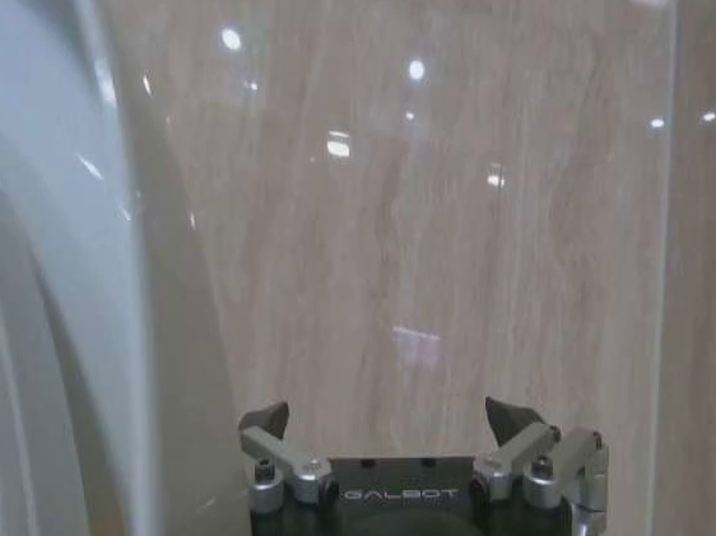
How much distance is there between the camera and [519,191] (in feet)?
1.644

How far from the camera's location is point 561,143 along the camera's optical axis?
0.505 meters

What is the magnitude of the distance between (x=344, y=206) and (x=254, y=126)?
0.133m

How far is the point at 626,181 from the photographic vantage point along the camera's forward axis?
49.8cm

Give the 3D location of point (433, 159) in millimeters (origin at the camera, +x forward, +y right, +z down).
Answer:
(508, 92, -99)

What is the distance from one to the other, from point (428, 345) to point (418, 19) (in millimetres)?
305

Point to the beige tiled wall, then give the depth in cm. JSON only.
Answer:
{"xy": [473, 205], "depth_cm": 50.2}

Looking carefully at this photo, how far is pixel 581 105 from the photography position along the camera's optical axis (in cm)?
50.9

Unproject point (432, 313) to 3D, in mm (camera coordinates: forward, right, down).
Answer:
(492, 88, 41)

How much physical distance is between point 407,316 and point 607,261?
24.6cm

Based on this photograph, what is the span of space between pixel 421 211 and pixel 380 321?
0.110 metres

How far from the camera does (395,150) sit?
1.672 ft

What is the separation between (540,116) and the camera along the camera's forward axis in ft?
1.672

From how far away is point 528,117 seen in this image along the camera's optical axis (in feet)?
1.674

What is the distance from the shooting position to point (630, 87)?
0.510m
